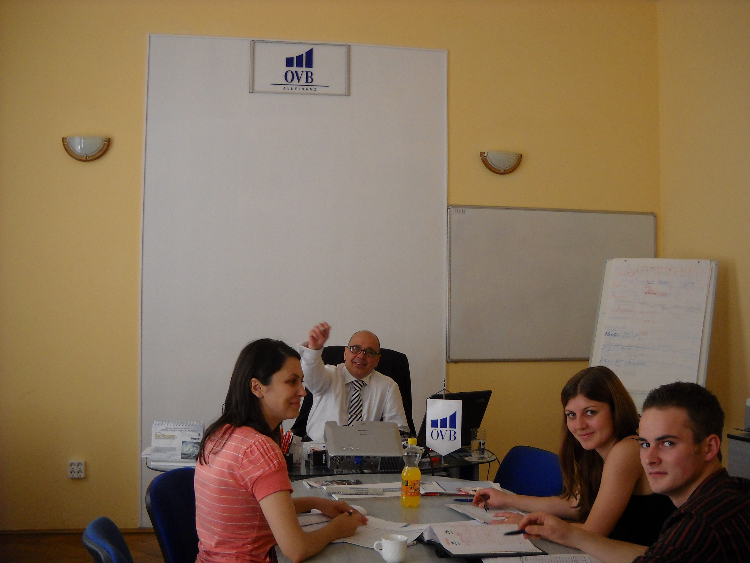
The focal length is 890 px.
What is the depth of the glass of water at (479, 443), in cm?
375.0
